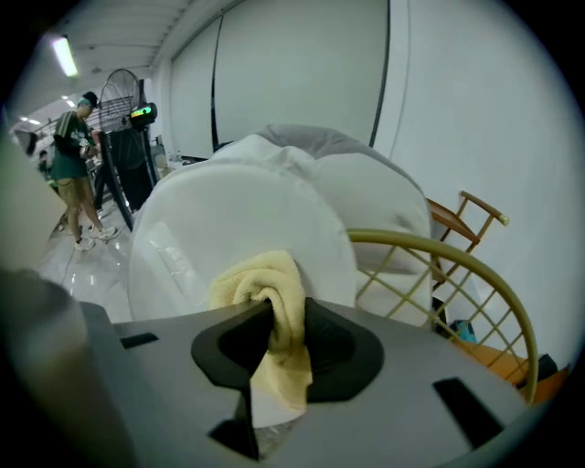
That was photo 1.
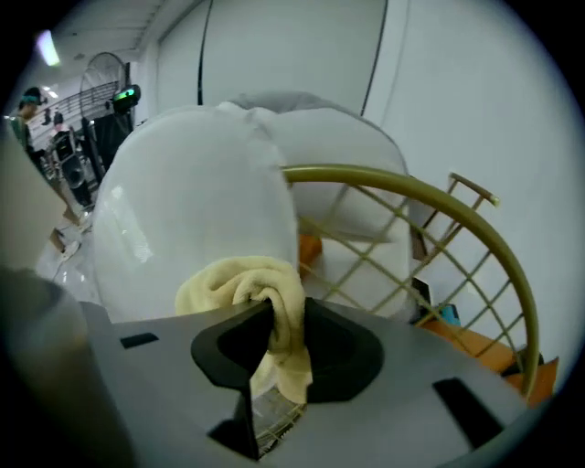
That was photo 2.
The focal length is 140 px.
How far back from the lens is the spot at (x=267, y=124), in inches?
Approximately 6.9 inches
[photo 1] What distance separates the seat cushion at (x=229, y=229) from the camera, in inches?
Approximately 5.1 inches
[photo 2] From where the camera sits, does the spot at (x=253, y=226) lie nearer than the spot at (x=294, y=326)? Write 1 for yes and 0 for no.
0
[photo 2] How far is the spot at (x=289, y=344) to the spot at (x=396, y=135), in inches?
Approximately 32.5 inches
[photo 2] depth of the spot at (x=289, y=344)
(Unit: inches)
Approximately 3.4 inches
